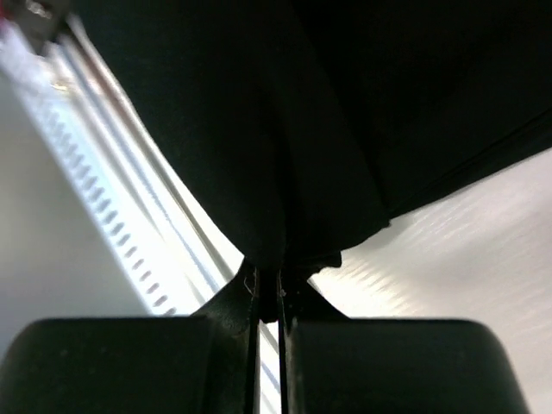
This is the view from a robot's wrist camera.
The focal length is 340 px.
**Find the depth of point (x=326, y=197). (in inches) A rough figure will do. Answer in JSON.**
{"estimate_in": 7}

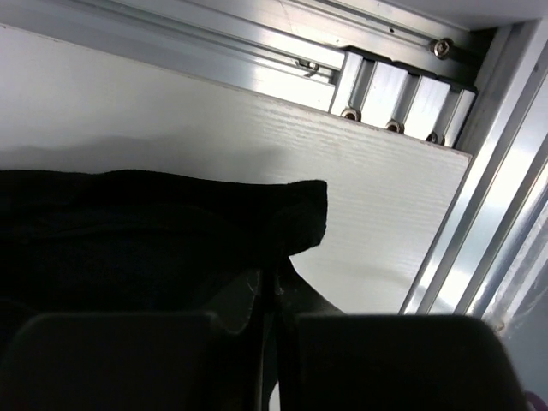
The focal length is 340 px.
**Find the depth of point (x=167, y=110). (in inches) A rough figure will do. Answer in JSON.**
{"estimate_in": 7}

